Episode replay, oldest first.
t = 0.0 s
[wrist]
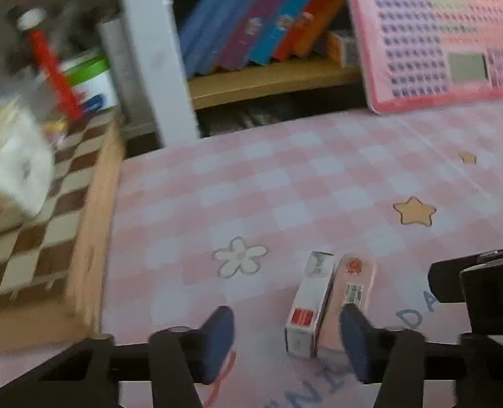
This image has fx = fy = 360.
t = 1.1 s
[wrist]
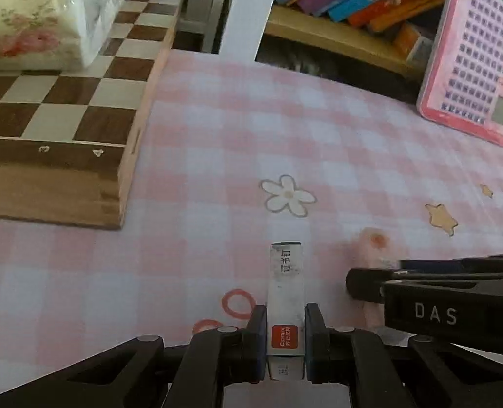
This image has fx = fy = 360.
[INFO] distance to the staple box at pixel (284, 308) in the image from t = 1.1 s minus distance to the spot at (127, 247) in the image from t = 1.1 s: -6.6 centimetres
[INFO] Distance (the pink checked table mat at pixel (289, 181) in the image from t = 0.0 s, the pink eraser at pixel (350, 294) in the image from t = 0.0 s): 14.3 centimetres
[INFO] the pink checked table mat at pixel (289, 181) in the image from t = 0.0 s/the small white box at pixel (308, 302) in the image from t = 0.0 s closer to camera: the small white box
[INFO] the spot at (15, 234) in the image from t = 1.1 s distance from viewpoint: 17.9 centimetres
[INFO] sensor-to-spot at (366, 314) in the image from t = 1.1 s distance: 20.0 centimetres
